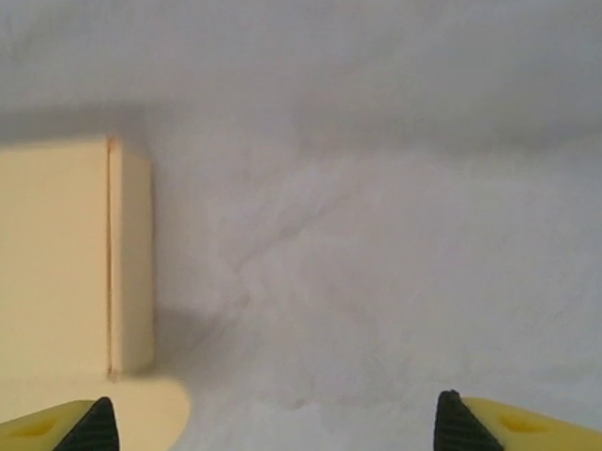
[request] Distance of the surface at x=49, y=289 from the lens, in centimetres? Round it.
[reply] 23 cm
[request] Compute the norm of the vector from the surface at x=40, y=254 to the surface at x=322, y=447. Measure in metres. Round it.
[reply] 0.16 m
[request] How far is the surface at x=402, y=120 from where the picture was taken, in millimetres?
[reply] 266 mm
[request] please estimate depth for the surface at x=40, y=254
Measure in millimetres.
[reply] 228 mm
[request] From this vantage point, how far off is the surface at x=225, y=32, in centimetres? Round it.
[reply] 28 cm
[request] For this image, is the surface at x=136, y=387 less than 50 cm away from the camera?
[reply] yes
